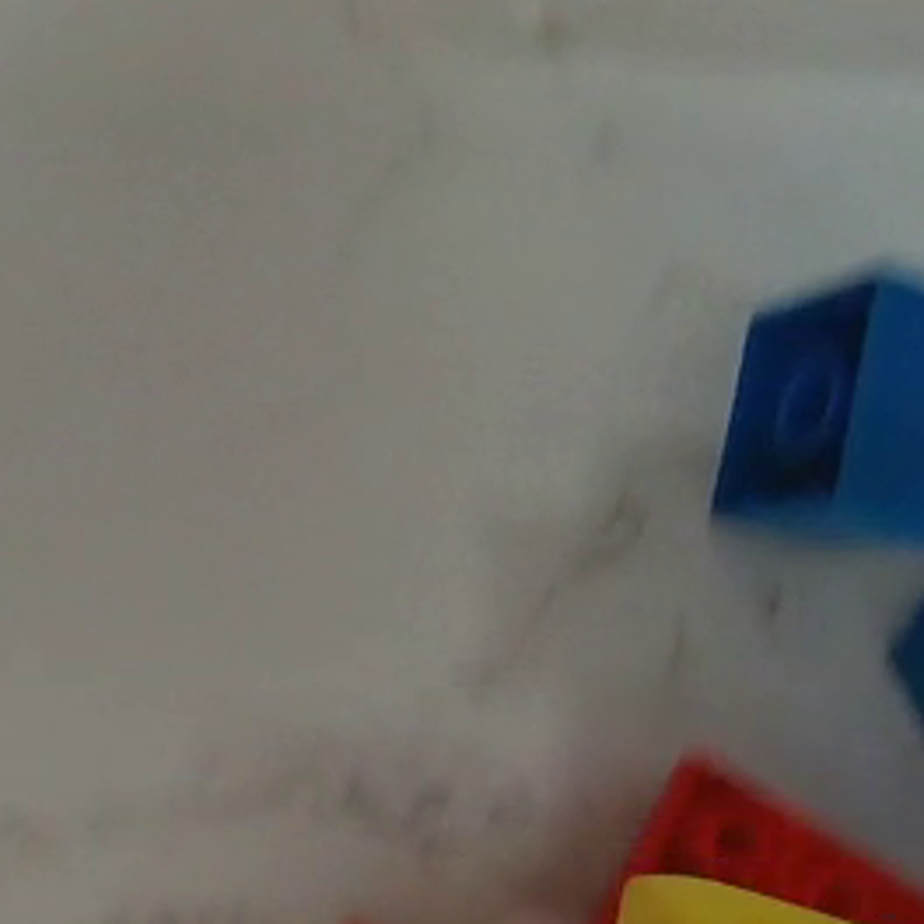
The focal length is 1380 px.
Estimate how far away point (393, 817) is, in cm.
18.6
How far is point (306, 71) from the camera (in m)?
0.189
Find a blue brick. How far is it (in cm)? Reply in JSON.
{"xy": [876, 383], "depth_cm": 16.8}
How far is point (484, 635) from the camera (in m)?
0.190
